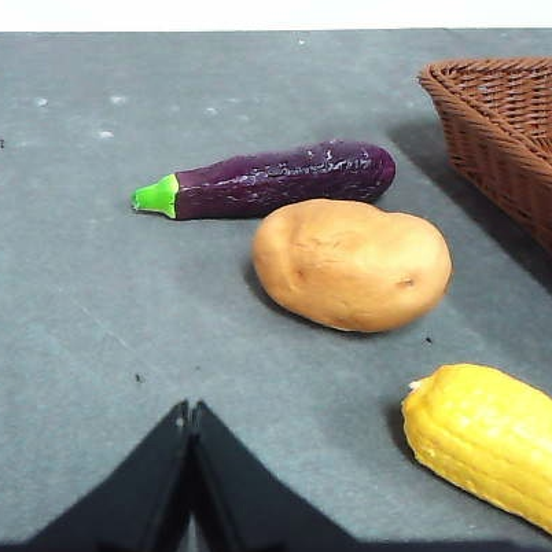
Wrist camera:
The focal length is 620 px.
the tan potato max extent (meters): 0.092
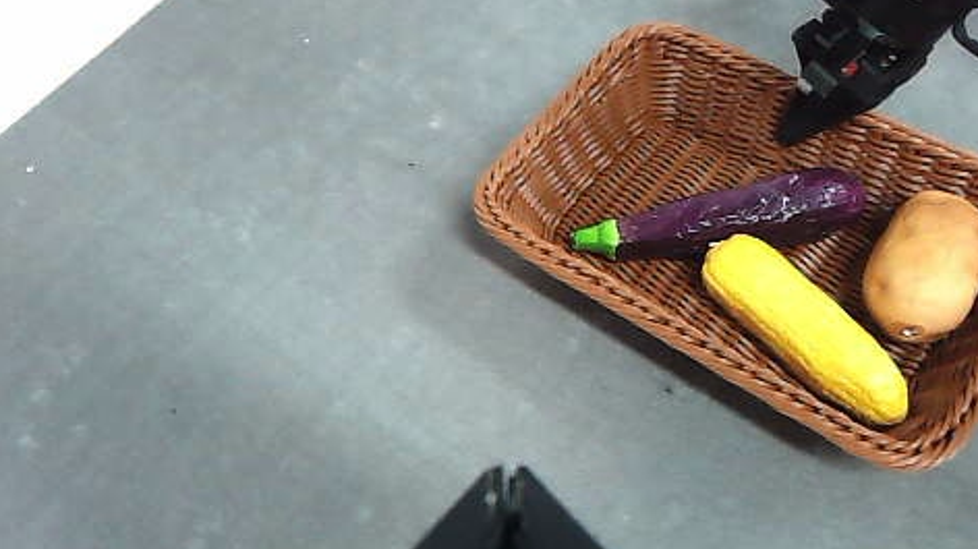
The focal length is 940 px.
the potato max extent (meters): 0.088
